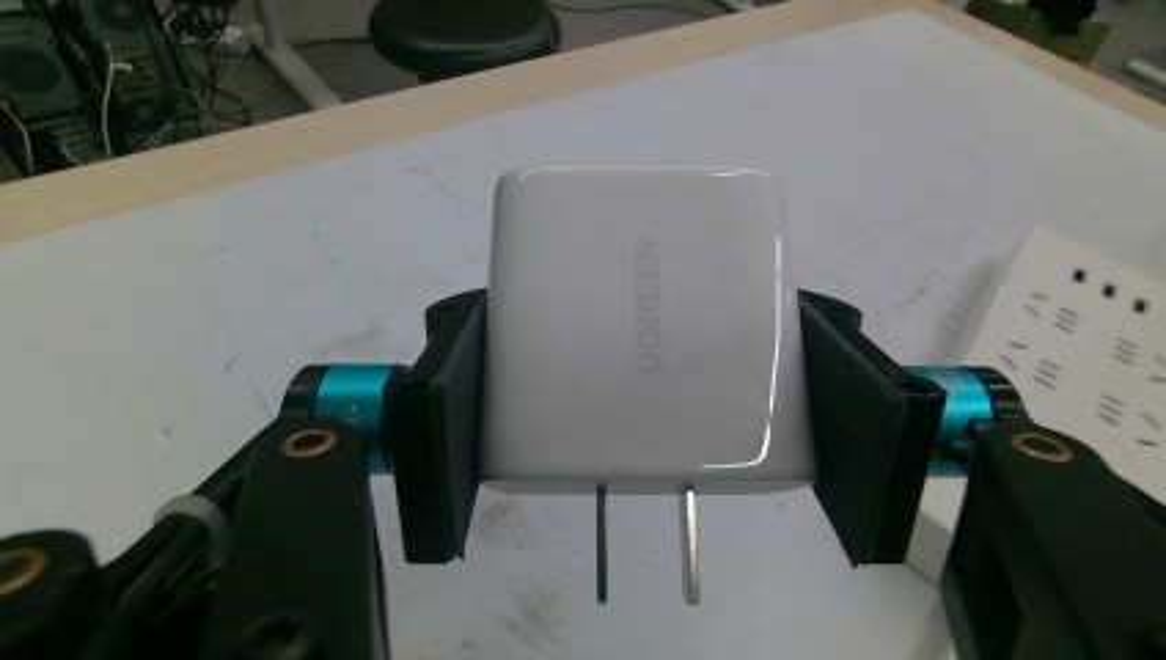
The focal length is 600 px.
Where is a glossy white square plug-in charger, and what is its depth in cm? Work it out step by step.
Pixel: (644, 375)
Edge pixels: (488, 330), (798, 330)
Apparent size = 798 − 488 = 310 px
True size ≈ 4.9 cm
Depth = focal length × true size ÷ apparent size = 600 × 4.9 ÷ 310 = 9.5 cm
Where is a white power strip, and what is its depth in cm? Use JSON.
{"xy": [1071, 334], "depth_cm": 26.9}
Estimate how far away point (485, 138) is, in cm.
35.9
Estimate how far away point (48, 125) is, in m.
1.11
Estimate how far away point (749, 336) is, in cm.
9.2
